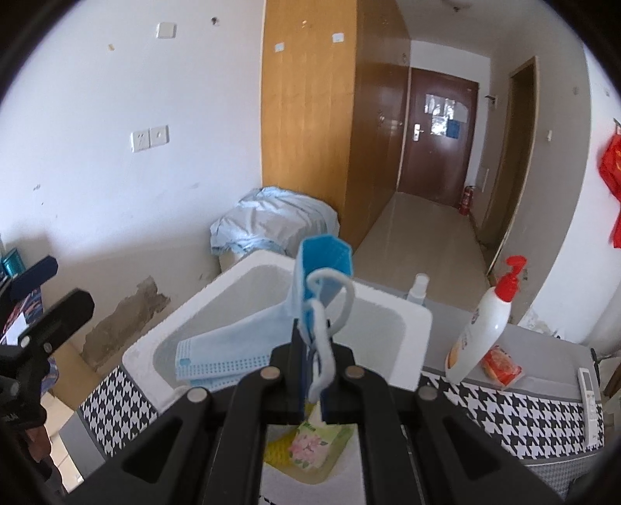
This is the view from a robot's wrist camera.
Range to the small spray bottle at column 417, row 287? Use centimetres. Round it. around 27 cm
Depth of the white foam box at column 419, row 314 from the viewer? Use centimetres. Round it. around 17 cm
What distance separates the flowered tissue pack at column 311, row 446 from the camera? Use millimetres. around 165 mm
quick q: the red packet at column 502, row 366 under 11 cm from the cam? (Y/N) N
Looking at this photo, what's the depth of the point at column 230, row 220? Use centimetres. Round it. around 121 cm
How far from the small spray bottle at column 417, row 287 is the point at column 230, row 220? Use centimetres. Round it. around 113 cm
